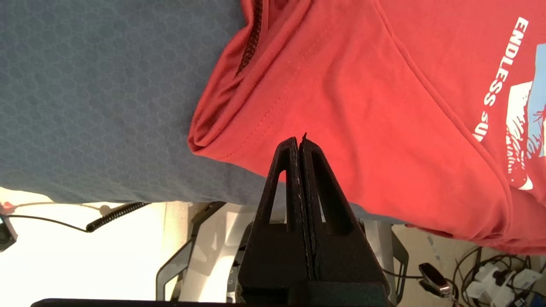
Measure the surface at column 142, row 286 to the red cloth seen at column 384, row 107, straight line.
around 866 mm

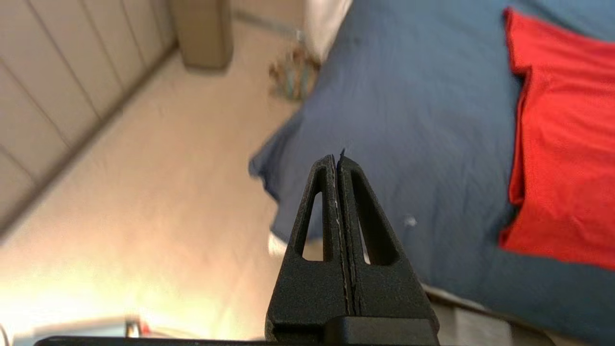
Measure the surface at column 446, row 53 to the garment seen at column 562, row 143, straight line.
around 171 mm

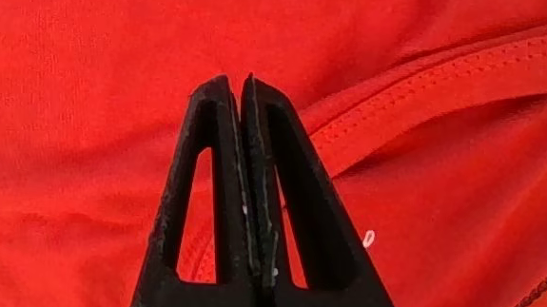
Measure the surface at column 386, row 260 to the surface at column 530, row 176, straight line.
around 45 mm

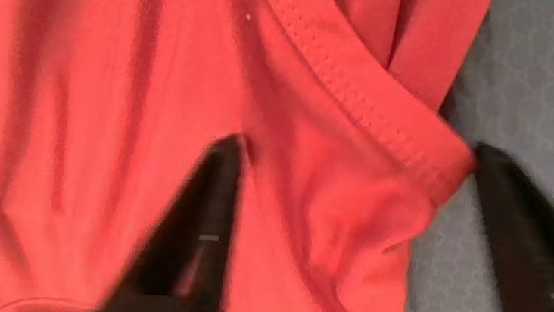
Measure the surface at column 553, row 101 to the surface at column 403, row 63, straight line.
around 48 mm

